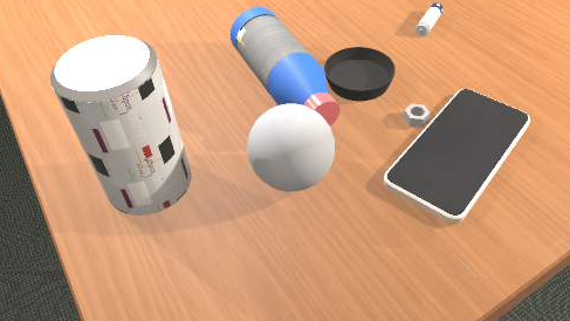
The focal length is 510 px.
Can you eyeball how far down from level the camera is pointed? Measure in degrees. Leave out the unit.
48
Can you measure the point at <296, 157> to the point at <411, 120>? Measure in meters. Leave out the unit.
0.134
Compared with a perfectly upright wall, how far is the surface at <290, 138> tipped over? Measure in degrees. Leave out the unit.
57
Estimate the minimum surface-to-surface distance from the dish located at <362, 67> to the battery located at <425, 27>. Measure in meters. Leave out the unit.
0.067
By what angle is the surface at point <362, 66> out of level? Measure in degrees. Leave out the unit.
1
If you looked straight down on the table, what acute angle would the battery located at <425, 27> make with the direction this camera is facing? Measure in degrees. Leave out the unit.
35
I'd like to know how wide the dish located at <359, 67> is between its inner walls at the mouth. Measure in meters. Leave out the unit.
0.065
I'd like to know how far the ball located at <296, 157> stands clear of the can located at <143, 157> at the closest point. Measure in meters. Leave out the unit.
0.048
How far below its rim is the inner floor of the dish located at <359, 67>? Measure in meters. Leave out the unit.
0.012
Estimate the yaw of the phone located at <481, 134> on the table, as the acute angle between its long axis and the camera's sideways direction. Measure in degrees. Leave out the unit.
50
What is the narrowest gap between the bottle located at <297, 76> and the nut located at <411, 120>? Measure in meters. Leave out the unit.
0.062
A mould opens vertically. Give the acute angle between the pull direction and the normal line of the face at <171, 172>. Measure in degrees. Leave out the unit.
90
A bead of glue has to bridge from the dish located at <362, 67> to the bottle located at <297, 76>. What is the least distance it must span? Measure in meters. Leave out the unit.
0.009
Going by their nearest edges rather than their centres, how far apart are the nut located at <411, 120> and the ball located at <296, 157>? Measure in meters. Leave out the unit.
0.084
